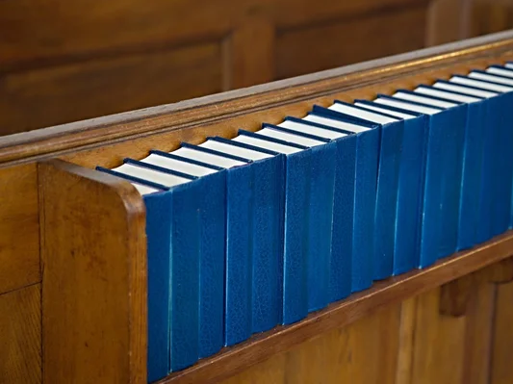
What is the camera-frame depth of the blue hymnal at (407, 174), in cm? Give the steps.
Edges: (407, 101), (425, 266)
Actual size across the line of sight ≈ 19.6 cm
Size in pixels = √((425 − 407)² + (266 − 101)²) = 166 px
Focal length ≈ 1600 px
Depth = focal length × actual size ÷ size in pixels = 1600 × 19.6 ÷ 166 = 188.9 cm
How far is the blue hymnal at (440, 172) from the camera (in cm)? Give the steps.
Edges: (448, 101), (437, 259)
Actual size across the line of sight ≈ 19.0 cm
Size in pixels = √((448 − 437)² + (259 − 101)²) = 158 px
Depth = focal length × actual size ÷ size in pixels = 1600 × 19.0 ÷ 158 = 192.4 cm
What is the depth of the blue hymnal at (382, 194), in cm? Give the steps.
Edges: (346, 102), (385, 278)
Actual size across the line of sight ≈ 20.6 cm
Size in pixels = √((385 − 346)² + (278 − 102)²) = 180 px
Depth = focal length × actual size ÷ size in pixels = 1600 × 20.6 ÷ 180 = 183.1 cm
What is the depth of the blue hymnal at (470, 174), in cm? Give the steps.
Edges: (464, 76), (487, 239)
Actual size across the line of sight ≈ 20.4 cm
Size in pixels = √((487 − 464)² + (239 − 76)²) = 165 px
Depth = focal length × actual size ÷ size in pixels = 1600 × 20.4 ÷ 165 = 197.8 cm
